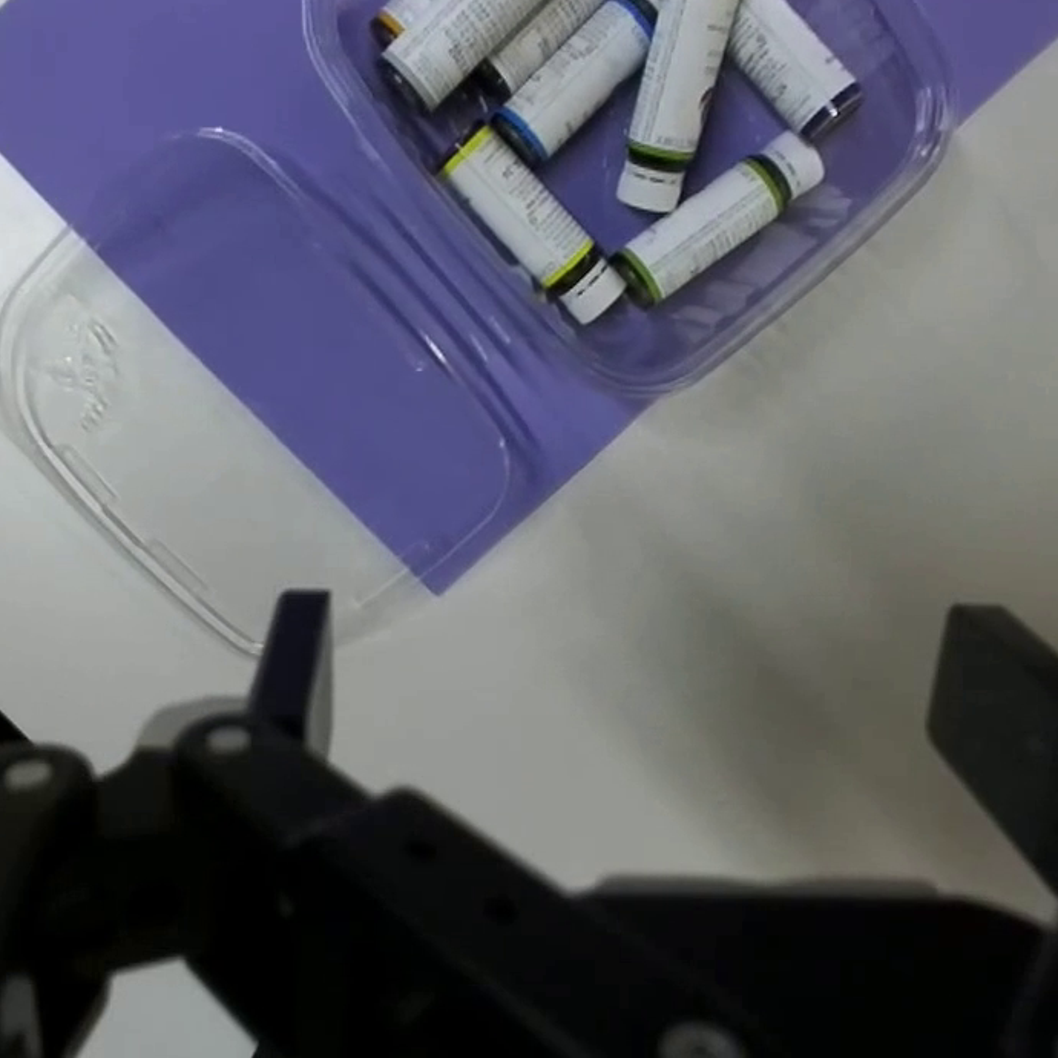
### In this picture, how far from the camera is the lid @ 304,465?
426 mm

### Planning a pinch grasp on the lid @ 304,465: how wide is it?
190 mm

